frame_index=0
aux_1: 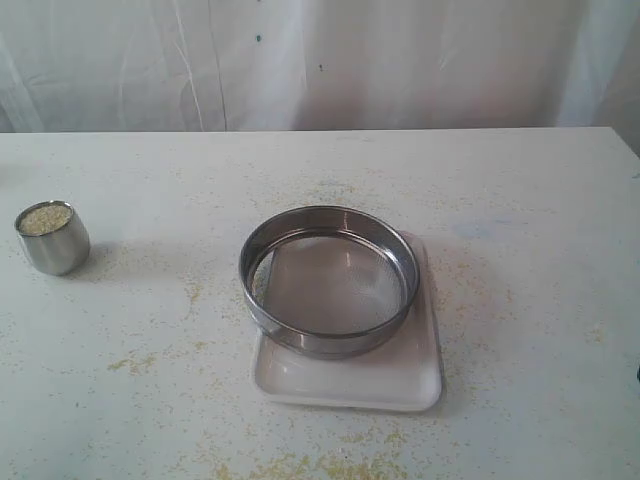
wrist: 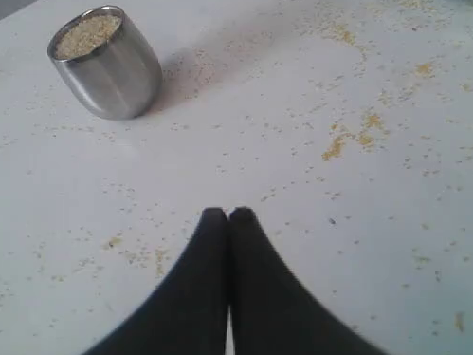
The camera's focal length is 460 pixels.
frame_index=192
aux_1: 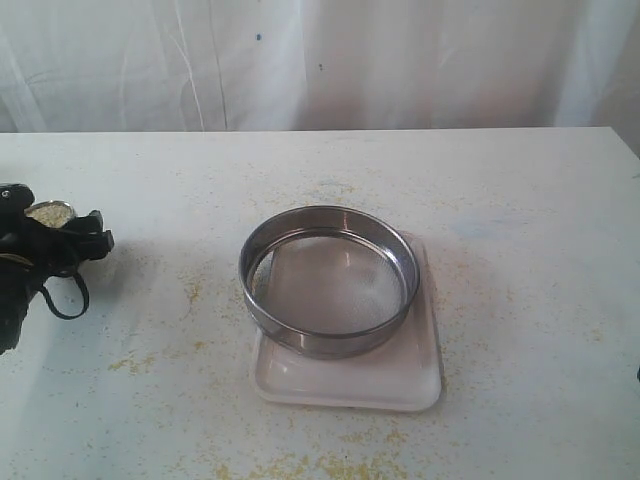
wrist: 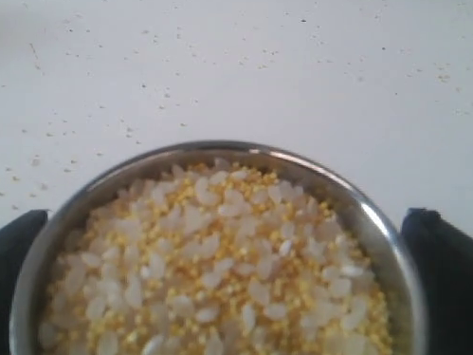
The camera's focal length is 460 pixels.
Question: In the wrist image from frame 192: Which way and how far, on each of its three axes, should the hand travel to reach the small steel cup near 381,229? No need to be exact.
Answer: 29 mm right; 20 mm up; 24 mm back

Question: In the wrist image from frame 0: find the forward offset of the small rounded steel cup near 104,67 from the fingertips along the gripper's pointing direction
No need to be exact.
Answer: ~234 mm

